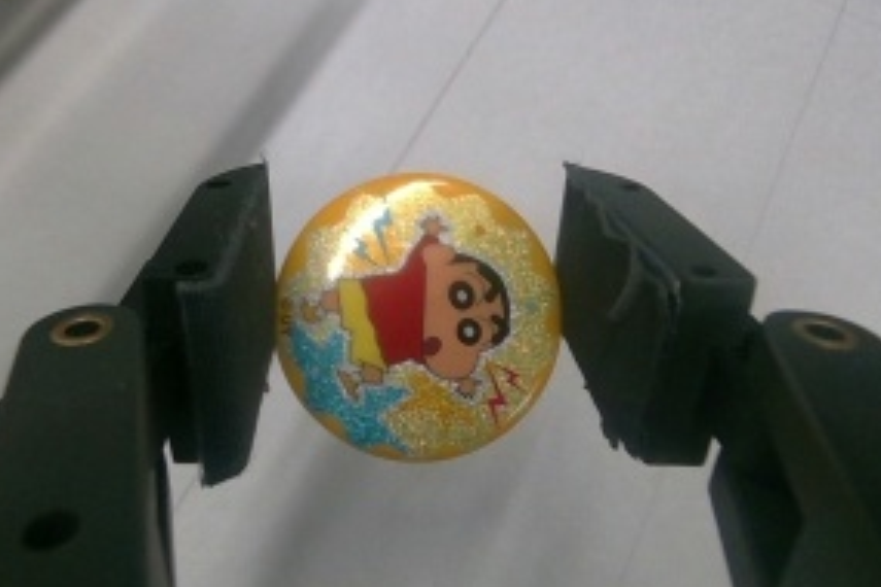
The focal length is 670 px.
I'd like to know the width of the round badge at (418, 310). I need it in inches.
It measures about 1.5 inches.

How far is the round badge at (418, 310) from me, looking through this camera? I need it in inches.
It's 3.5 inches away.

